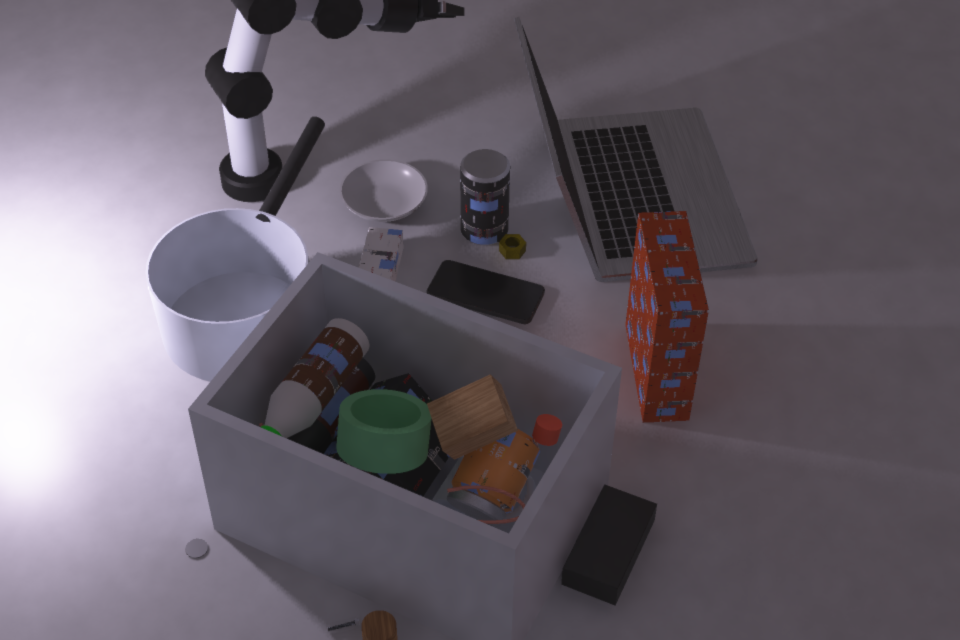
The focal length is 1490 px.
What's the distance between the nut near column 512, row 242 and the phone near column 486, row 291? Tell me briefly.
That's roughly 0.10 m.
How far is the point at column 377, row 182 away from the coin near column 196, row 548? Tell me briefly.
I'd say 0.64 m.
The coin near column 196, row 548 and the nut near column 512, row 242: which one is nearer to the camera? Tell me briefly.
Looks like the coin.
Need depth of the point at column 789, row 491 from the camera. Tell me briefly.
About 1.76 m.
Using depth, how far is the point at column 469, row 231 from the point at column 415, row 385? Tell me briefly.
Around 0.36 m, point to point.
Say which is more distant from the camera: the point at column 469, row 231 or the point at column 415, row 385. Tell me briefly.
That's the point at column 469, row 231.
